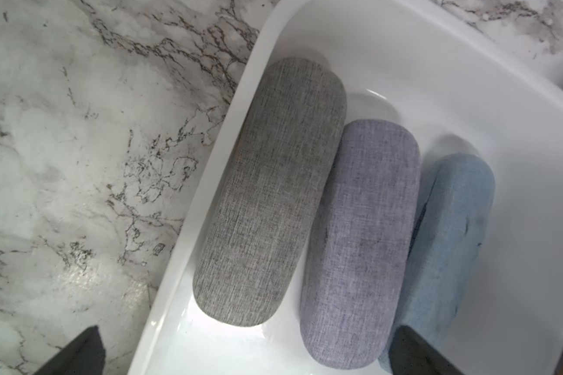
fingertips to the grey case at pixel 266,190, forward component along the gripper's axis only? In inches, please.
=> 3.3in or so.
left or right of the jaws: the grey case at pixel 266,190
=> Confirmed: right.
